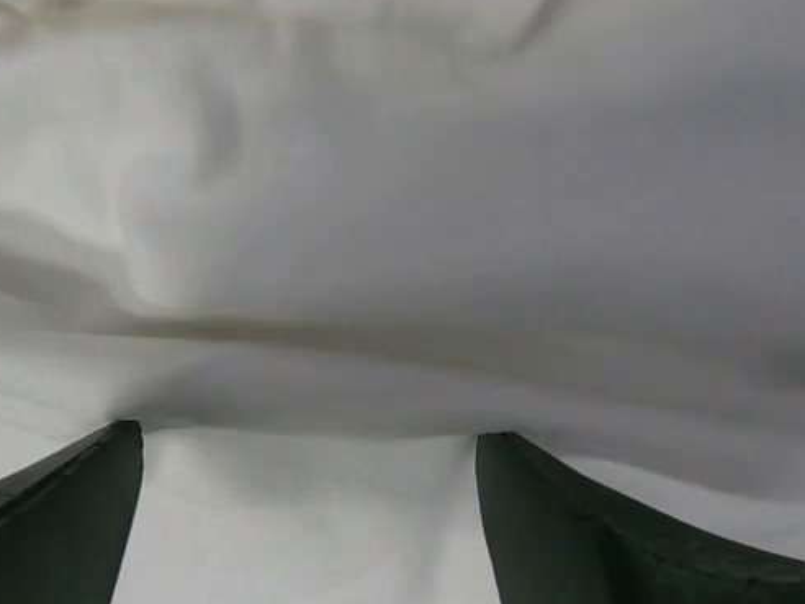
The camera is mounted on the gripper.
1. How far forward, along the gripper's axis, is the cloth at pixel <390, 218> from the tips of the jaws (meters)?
0.022
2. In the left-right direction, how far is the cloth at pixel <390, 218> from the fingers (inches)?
right by 0.7
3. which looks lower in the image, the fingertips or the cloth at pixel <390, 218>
the fingertips
